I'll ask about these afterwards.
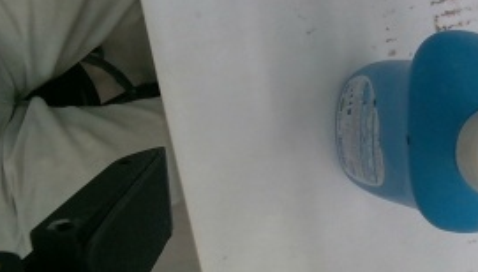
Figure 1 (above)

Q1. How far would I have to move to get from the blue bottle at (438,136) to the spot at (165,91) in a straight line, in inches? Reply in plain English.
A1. About 8.6 in.

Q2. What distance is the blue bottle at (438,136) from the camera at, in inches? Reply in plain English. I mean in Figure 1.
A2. Roughly 5.2 in from the viewpoint.

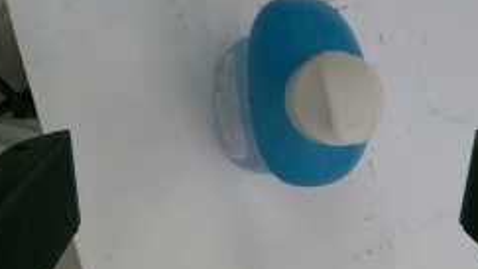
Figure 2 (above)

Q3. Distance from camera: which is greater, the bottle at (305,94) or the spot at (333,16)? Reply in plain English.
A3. My answer is the spot at (333,16).

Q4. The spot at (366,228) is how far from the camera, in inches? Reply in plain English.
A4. Roughly 13.9 in from the viewpoint.

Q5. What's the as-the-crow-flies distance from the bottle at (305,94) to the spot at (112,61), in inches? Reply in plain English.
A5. It comes to 8.5 in.

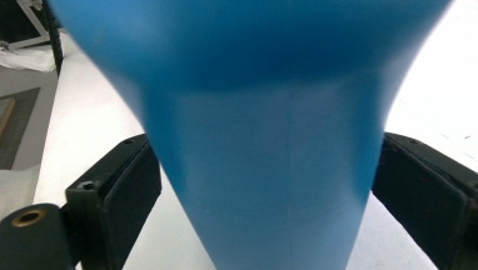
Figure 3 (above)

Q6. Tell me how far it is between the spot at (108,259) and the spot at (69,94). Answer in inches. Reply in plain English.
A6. About 11.1 in.

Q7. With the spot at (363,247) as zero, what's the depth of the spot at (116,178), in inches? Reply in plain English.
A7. Something like -3.3 in.

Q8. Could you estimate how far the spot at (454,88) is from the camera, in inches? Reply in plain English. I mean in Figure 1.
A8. Estimated at 5.2 in.

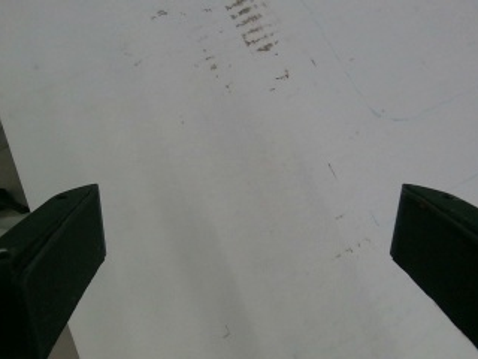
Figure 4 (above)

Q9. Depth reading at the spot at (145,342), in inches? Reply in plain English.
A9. The spot at (145,342) sits about 9.0 in away.

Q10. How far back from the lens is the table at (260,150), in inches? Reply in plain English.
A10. The camera is 11.1 in from the table at (260,150).

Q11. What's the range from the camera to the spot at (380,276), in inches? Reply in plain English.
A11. 10.6 in or so.

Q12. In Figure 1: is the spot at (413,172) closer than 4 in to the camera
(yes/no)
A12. No

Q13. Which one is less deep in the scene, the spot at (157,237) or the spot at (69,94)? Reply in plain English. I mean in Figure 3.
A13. Pretty sure it's the spot at (157,237).

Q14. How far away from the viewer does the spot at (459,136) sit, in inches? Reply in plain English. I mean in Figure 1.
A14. Around 4.8 in.

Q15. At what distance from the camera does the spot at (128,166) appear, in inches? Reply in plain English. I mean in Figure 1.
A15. Around 3.6 in.

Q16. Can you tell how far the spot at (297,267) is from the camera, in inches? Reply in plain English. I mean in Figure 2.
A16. I'd say 13.5 in.

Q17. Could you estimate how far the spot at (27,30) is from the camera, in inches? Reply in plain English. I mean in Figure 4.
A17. 10.9 in, roughly.

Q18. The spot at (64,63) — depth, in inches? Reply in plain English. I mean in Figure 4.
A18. Its depth is about 10.8 in.

